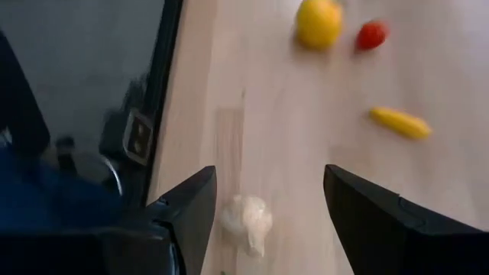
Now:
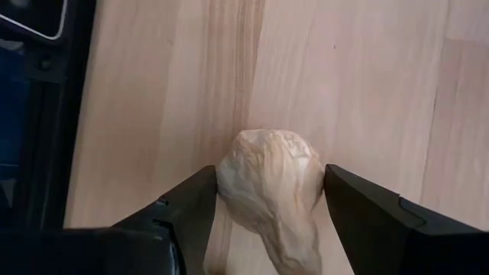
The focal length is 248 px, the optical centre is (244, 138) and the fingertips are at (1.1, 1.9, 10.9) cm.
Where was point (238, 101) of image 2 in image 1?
[233, 179]
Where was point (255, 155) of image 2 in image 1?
[240, 206]
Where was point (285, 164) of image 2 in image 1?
[252, 211]
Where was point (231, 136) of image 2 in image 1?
[230, 199]
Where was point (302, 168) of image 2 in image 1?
[260, 213]
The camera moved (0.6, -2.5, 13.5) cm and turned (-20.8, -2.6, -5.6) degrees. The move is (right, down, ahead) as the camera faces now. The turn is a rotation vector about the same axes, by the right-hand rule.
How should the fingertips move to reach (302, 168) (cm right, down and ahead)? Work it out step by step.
Same point in image 1: (260, 213)
Lens distortion: small
Corrected for the turn = (260, 213) rotated by (20.8, 2.6, 5.6) degrees = (268, 123)
Disparity in y = 123 - 168 = -45 px
Pixels from centre = 123 - 138 = -15 px
Depth = (focal length · move down - pixels from centre · move ahead) / disparity = (248 · (-2.5) - (-15) · 13.5) / (-45) = (-620 - (-202.5)) / (-45) = -417.5 / (-45) = 9.3 cm
Right of the camera = (x - centre x) · depth / focal length = (302 - 244) · 9.3 / 248 = 2.2 cm
Down from the camera = (y - centre y) · depth / focal length = (168 - 138) · 9.3 / 248 = 1.1 cm
From the fingertips = (right, down, depth) - fingertips = (2.2, 1.1, 9.3) - (1.1, 1.9, 10.9) = (1.1, -0.8, -1.6) cm
Between the fingers? maybe
